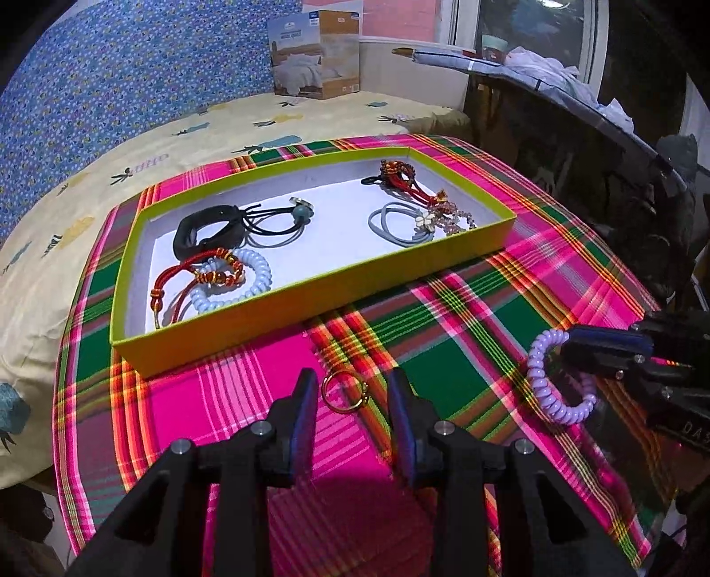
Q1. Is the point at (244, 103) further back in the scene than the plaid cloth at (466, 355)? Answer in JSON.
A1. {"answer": true}

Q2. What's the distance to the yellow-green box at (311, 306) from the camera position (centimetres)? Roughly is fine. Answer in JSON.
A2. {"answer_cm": 14}

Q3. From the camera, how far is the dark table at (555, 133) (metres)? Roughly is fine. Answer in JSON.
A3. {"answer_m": 0.77}

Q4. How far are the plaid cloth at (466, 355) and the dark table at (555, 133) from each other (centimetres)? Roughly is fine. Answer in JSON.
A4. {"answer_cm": 132}

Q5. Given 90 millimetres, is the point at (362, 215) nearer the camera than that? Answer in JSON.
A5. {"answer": false}

